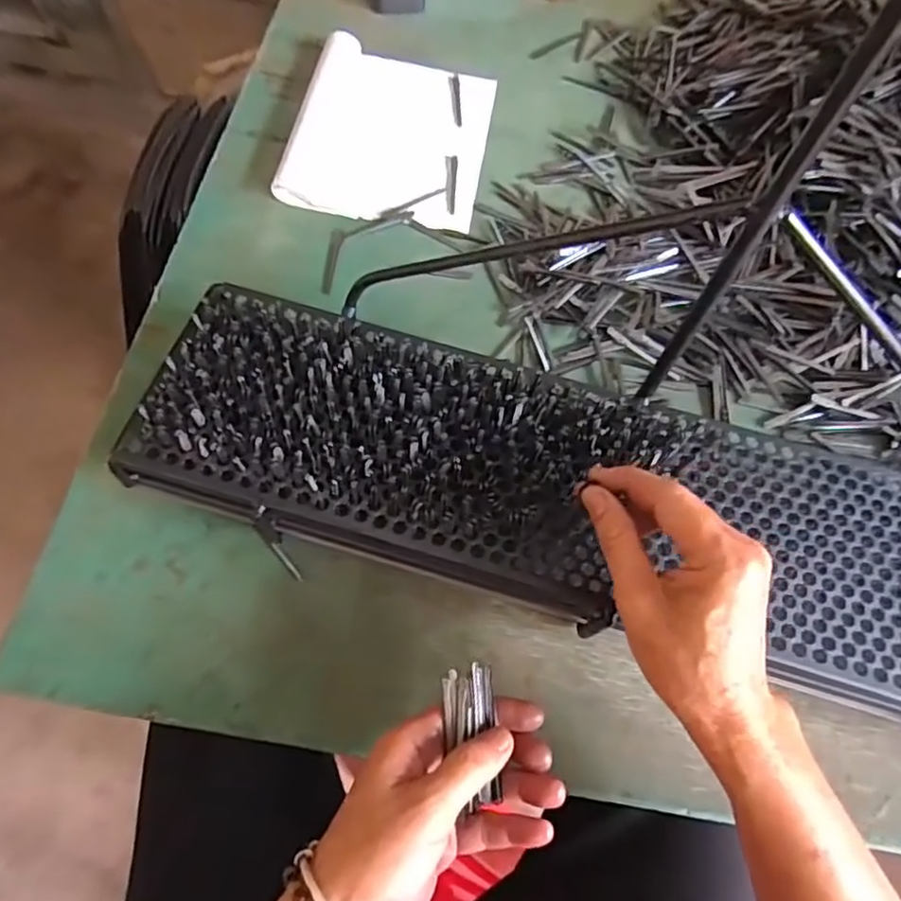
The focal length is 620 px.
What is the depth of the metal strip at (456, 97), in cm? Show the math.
Edge pixels: (453, 75), (459, 127)
Physical size ~ 5.1 cm
Apparent size = sqrt((459 - 453)**2 + (127 - 75)**2) = 52 px
Depth = focal length * physical size / apparent size = 620 * 5.1 / 52 = 60.8 cm
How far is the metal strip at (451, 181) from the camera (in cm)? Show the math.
Edge pixels: (451, 155), (451, 215)
Physical size ~ 5.3 cm
Apparent size = 215 - 155 = 60 px
Depth = focal length * physical size / apparent size = 620 * 5.3 / 60 = 54.8 cm
